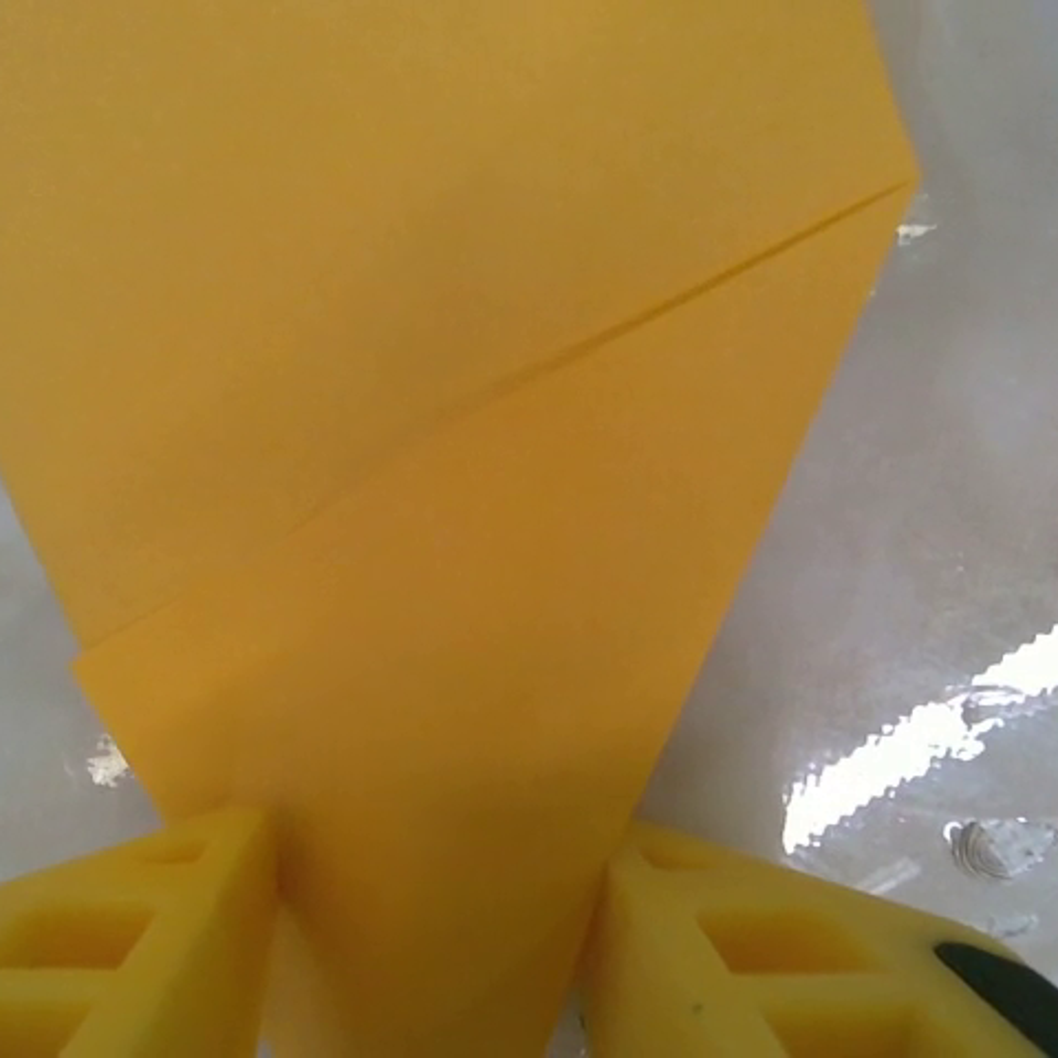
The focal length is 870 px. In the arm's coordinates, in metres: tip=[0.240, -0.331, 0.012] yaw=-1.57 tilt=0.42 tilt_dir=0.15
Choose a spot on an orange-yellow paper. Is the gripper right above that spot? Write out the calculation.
Orange-yellow paper: pixel (457, 441)
Spot straight below the gripper: (427, 852)
Gap right in the image ≈ 0.003 m
Gap up in the image ≈ 0.044 m
Image right, in the arm's axes = (cos(yaw), sin(yaw)) = (cos(-1.57), sin(-1.57)) = (0.001, -1.000)
Image up, in the arm's axes = (-sin(yaw), cos(yaw)) = (1.000, 0.001)
Move = gap right × image right + gap up × image up = 0.003 × (0.001, -1.000) + 0.044 × (1.000, 0.001) = (0.044, -0.003) m
Target = tip + move = (0.240, -0.331) + (0.044, -0.003) = (0.284, -0.334) m
Length of the move = √(0.044² + (-0.003)²) = 0.044 m
Lined up (within 0.02 m)? 0.044 ≥ 0.02, so no
